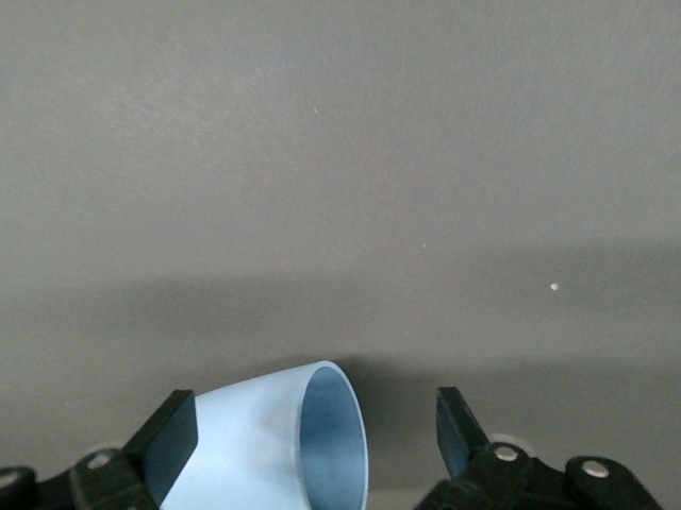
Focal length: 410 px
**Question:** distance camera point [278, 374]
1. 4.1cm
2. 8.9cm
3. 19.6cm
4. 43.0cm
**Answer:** 3

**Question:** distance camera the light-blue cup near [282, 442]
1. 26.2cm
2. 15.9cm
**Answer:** 2

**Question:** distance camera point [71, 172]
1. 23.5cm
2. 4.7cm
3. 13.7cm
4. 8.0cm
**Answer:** 1

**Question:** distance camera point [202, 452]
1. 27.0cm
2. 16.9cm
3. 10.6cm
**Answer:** 2

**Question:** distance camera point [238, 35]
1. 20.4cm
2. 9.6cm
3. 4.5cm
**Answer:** 1

